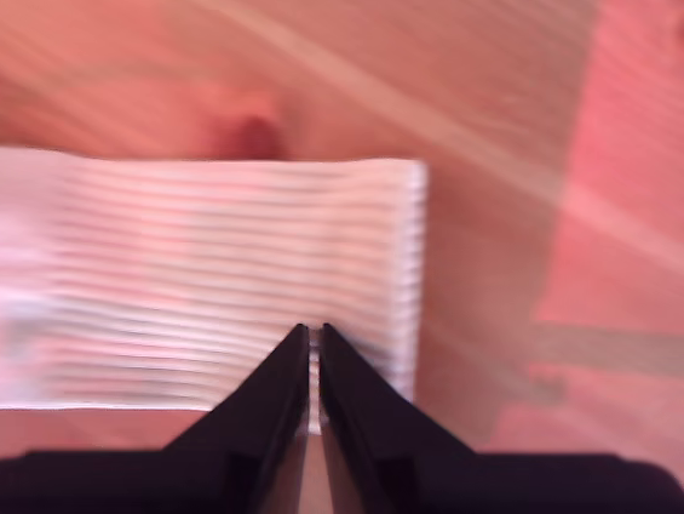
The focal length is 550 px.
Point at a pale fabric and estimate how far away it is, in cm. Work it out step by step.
Location: (80, 283)
Edges: (161, 407), (168, 161)
Apparent size = √((168 − 161)² + (407 − 161)²) = 246 px
Actual size ≈ 6.6 cm
Depth = focal length × actual size ÷ apparent size = 550 × 6.6 ÷ 246 = 14.8 cm
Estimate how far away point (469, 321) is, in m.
0.13
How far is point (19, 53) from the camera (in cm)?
14.4
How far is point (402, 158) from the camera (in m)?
0.13
